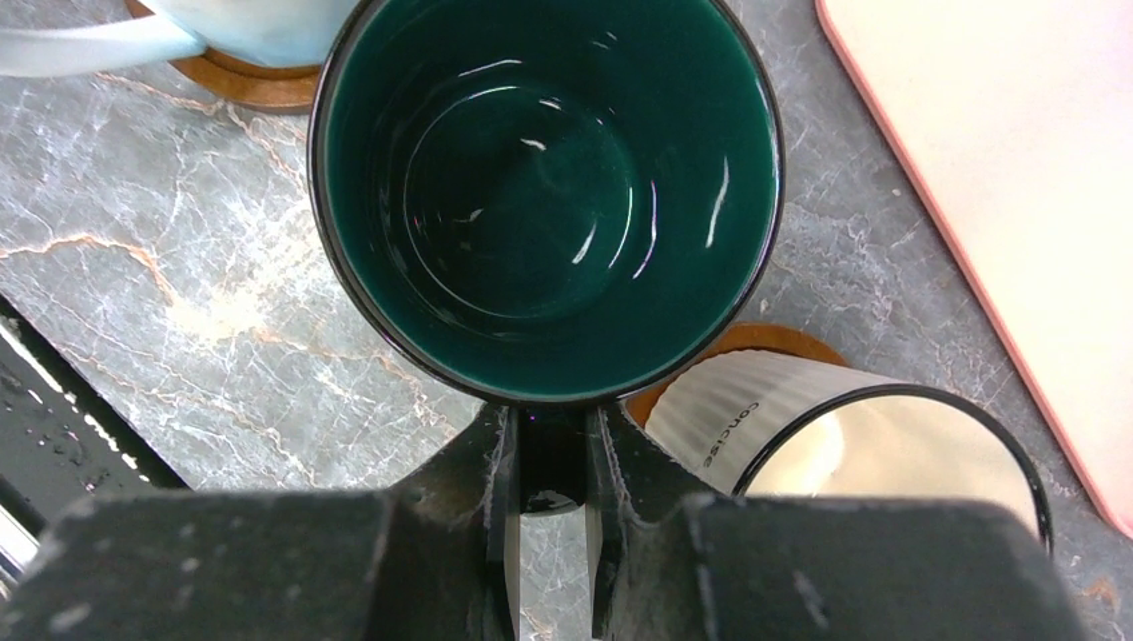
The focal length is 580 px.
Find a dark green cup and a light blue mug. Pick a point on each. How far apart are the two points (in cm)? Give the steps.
Dark green cup: at (548, 140), depth ≈ 15.3 cm
Light blue mug: at (277, 34), depth ≈ 17.4 cm
Difference across the image ≈ 9.2 cm
Depth difference = 17.4 - 15.3 = 2.1 cm
Total distance = sqrt(difference across the image^2 + depth difference^2) = sqrt(9.2^2 + 2.1^2) = 9.4 cm
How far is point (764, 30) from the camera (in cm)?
23.4
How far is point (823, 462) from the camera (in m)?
0.236
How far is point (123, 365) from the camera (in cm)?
22.2
